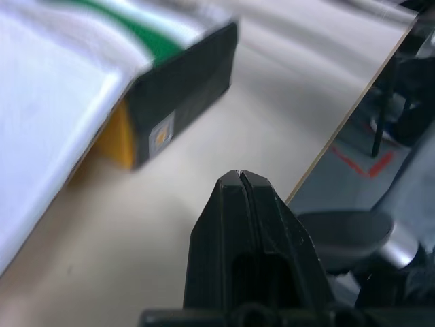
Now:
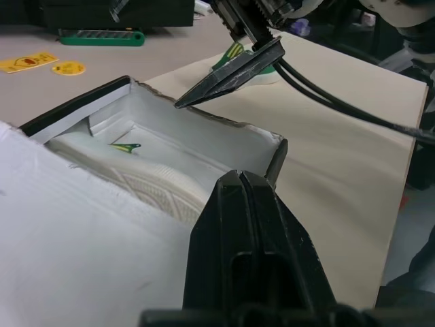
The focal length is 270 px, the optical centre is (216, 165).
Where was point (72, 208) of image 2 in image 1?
out of view
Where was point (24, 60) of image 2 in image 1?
out of view
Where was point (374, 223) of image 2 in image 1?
[321, 127]
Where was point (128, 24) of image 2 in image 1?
out of view
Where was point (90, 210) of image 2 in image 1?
out of view
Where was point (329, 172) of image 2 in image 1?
[284, 82]
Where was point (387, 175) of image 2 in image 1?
[348, 90]
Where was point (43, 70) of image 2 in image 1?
out of view
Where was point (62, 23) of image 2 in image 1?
out of view
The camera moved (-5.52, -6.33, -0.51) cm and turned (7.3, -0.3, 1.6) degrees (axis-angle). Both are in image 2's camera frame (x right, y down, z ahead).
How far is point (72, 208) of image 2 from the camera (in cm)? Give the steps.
Same point in image 1: out of view, so can't triangulate
Depth by eye ≈ 14.2 cm
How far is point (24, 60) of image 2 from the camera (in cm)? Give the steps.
Same point in image 1: out of view, so can't triangulate
Depth by eye ≈ 38.4 cm
